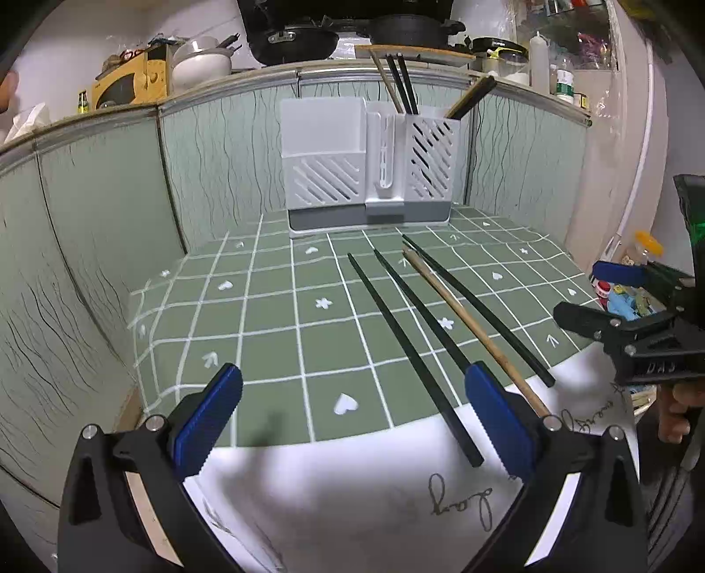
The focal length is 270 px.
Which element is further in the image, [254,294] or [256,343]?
[254,294]

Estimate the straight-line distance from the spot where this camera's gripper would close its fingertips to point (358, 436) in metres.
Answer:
0.05

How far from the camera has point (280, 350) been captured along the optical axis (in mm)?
198

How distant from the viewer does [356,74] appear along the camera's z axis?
51.1 centimetres

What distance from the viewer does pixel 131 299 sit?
256mm

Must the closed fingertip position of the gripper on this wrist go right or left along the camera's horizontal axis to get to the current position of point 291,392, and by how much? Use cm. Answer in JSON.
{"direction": "left", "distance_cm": 4.0}

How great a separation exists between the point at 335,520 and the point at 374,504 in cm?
2.2

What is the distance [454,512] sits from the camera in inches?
3.88

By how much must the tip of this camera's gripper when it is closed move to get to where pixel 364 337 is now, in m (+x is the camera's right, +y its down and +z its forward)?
(0.010, 0.001, 0.078)

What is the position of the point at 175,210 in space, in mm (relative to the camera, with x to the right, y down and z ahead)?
(-579, -266, 725)

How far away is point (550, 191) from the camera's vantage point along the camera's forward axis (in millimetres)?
638

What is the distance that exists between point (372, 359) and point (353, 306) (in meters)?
0.06

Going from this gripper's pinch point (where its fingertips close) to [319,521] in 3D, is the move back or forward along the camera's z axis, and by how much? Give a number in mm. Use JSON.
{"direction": "back", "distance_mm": 30}

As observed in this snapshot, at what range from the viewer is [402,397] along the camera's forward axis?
0.546ft

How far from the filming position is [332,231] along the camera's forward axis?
1.180 ft

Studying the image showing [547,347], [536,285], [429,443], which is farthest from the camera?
[536,285]

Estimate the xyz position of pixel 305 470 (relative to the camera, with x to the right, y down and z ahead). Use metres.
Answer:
(-0.025, 0.098, 0.124)

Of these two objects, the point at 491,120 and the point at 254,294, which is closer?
the point at 254,294

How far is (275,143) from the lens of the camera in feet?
2.04

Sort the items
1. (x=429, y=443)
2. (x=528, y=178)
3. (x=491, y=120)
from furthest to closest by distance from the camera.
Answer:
(x=528, y=178) > (x=491, y=120) > (x=429, y=443)

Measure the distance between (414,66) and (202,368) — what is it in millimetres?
745

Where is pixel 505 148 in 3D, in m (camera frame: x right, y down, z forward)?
(0.424, -0.396, 0.582)

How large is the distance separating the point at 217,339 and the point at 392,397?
0.15m

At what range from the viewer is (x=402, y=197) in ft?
1.17

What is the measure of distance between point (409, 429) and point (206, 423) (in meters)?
0.12

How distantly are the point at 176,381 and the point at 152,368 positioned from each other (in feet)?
0.14
